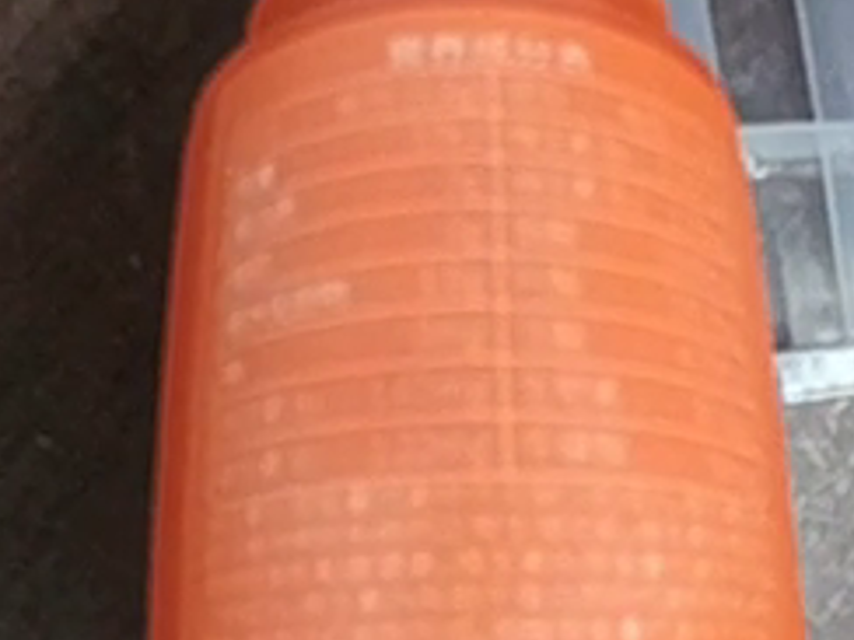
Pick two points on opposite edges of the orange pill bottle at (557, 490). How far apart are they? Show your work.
Actual span ≈ 4.6 cm
Endpoints: (154, 496), (784, 487)
Span in pixels = √((784 − 154)² + (496 − 487)²) = 630 px
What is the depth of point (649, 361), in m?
0.077
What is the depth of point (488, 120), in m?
0.081
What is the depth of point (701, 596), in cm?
7.2
